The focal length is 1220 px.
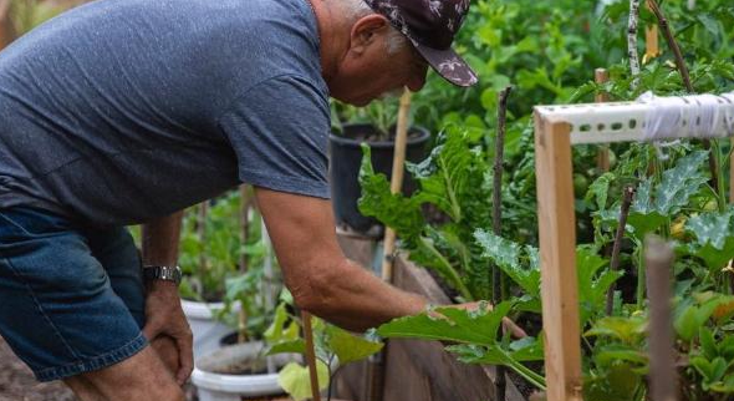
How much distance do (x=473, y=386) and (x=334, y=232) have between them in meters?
0.58

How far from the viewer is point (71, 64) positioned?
246cm

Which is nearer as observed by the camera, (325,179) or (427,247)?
(325,179)

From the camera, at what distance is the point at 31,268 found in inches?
96.2

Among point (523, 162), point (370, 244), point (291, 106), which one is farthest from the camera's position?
point (370, 244)

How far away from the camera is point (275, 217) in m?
2.27

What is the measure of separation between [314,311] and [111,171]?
51cm

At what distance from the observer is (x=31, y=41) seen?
2532 mm

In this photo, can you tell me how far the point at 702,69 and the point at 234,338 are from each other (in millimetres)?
2148

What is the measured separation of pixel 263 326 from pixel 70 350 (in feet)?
4.83

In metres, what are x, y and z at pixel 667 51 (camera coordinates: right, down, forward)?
(0.76, -0.38, 3.08)

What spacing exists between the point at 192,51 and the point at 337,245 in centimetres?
47

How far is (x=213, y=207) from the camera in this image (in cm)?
458

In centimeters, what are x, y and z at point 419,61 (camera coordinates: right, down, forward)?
(11, -28, 247)

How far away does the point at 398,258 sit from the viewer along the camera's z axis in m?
3.50

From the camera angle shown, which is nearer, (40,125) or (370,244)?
(40,125)

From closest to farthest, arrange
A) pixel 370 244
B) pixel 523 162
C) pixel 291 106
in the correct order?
pixel 291 106 < pixel 523 162 < pixel 370 244

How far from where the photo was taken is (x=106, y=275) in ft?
8.48

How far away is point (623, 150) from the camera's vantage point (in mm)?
3058

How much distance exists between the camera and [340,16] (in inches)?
95.4

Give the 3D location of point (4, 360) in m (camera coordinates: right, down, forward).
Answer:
(-1.36, 0.60, 4.61)

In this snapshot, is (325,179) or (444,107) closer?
(325,179)

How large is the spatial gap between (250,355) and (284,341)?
36.9 inches
